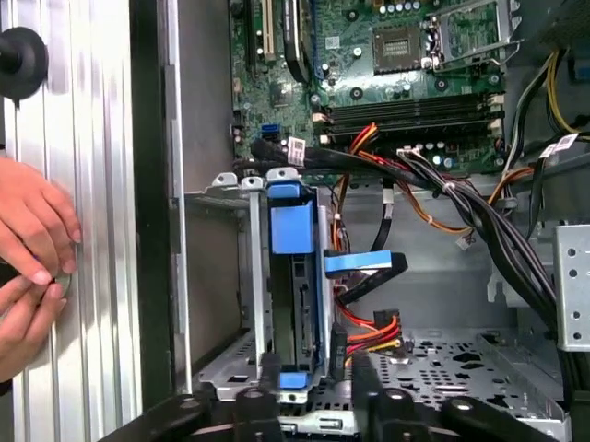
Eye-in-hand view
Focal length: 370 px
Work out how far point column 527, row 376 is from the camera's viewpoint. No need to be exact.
Its depth is about 23 centimetres.
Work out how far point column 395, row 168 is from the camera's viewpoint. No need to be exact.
Its depth is about 27 centimetres.
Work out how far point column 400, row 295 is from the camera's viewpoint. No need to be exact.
Its depth is about 34 centimetres.
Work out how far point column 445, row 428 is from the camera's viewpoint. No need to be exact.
Its depth is about 10 centimetres.
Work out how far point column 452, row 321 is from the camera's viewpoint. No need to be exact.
Its depth is about 33 centimetres.
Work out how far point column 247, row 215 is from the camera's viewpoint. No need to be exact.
Its depth is about 37 centimetres.
